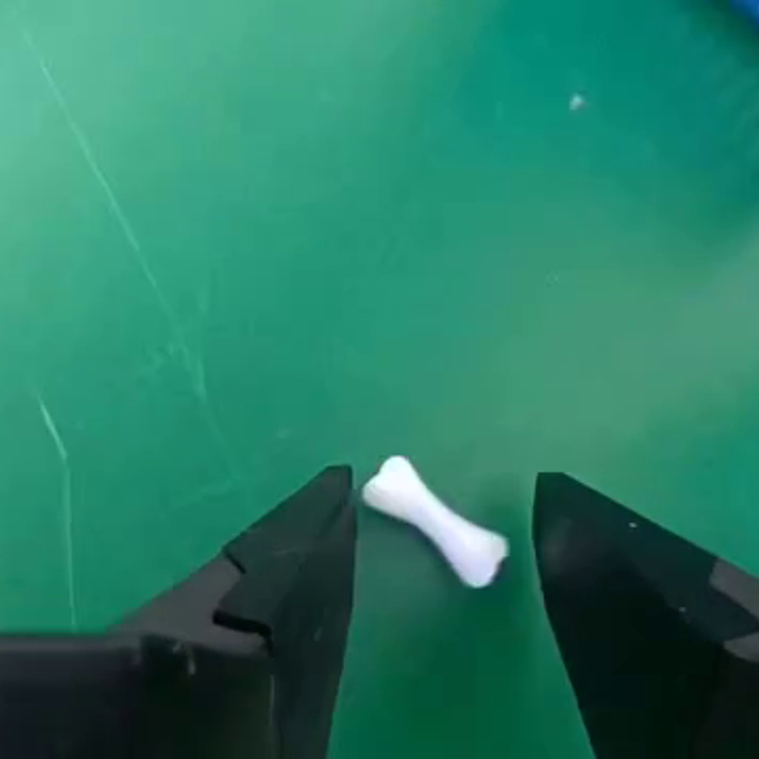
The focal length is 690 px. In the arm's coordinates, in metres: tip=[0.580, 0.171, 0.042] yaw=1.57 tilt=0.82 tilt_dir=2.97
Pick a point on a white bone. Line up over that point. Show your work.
White bone: pixel (397, 494)
Going straight down, the gripper lands at: (434, 513)
Error right in the picture ~ -0.006 m
Error up in the picture ~ 0.003 m
Picture right, in the arm's axes = (cos(yaw), sin(yaw)) = (cos(1.57), sin(1.57)) = (0.001, 1.000)
Picture up, in the arm's axes = (-sin(yaw), cos(yaw)) = (-1.000, 0.001)
Move = error right * picture right + error up * picture up = -0.006 * (0.001, 1.000) + 0.003 * (-1.000, 0.001) = (-0.003, -0.006) m
New position = tip + move = (0.580, 0.171) + (-0.003, -0.006) = (0.577, 0.165) m
Length of the move = sqrt((-0.003)**2 + (-0.006)**2) = 0.007 m
Lined up before the move (within 0.02 m)? 0.007 < 0.02, so yes
